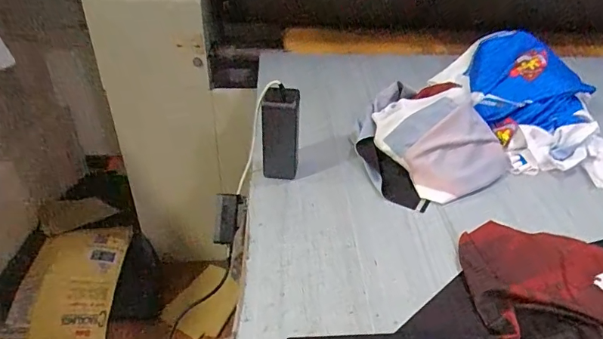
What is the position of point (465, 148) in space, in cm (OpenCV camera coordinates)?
(26.0, -3.4, 68.8)

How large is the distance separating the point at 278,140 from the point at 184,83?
2.448 feet

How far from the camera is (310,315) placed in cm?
48.1

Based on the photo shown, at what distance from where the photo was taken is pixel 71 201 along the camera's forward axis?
5.745 ft

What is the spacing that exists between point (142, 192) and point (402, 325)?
5.224 ft

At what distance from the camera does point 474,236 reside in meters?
0.58

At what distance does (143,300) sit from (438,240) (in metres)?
1.05

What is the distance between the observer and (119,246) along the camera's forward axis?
1.43 m

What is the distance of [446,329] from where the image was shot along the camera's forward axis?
465 mm

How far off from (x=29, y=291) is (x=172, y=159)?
0.62 meters

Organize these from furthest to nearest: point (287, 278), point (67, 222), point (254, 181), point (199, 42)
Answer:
point (67, 222), point (199, 42), point (254, 181), point (287, 278)

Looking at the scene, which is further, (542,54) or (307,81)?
(307,81)

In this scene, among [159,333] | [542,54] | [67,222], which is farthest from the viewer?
[67,222]

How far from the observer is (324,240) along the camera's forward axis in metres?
0.58

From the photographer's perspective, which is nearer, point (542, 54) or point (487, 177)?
point (487, 177)

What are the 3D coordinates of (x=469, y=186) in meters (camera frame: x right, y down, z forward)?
(0.255, 0.025, 0.660)

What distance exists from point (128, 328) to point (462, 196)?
1055 mm

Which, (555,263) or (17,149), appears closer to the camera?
(555,263)

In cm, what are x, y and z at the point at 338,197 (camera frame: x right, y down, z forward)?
(5.4, 4.0, 64.2)

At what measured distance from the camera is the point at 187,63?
1201mm

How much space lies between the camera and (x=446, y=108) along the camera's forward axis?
716 millimetres

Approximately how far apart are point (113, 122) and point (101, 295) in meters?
0.65

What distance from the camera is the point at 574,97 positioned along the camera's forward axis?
2.543ft
